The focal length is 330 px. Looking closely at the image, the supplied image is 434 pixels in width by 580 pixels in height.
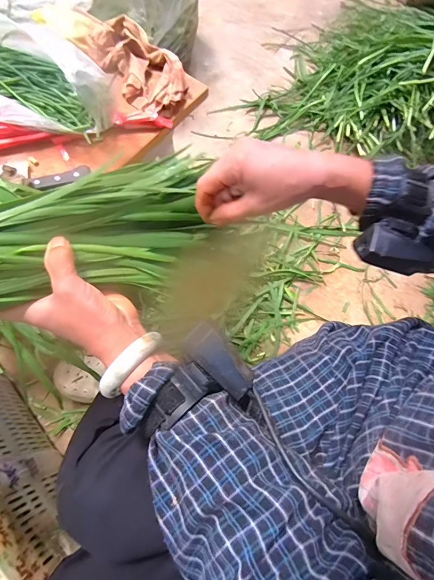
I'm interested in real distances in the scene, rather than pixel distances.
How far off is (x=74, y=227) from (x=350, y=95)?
95.1 cm

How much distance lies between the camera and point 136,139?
1.909ft

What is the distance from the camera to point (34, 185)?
52.3 cm

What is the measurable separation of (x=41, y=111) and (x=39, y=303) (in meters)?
0.417

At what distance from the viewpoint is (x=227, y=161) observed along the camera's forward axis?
0.297 metres

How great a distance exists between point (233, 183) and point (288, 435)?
0.239m

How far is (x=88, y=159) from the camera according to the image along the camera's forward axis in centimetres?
57.0

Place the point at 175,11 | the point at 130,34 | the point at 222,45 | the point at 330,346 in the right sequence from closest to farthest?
the point at 330,346, the point at 130,34, the point at 175,11, the point at 222,45

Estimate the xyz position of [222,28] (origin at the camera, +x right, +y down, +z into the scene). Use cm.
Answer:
(1.7, -87.7, 111.1)

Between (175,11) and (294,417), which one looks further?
(175,11)

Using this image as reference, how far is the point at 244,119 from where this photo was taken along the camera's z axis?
0.983 metres

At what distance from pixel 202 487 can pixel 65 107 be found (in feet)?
1.909

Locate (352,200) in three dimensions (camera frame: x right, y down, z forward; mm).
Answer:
(128, -85, 312)

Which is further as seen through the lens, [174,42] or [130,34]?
[174,42]

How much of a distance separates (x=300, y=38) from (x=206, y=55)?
0.331m

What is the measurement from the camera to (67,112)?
0.536m

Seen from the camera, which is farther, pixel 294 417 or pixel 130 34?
pixel 130 34

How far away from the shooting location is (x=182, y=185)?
13.93 inches

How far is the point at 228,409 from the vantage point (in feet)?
0.891

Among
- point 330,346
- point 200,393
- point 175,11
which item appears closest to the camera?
point 200,393

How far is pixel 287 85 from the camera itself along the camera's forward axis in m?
1.022

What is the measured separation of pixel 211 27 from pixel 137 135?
805mm

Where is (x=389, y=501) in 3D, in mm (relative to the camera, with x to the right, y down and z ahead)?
(100, 122, 192)
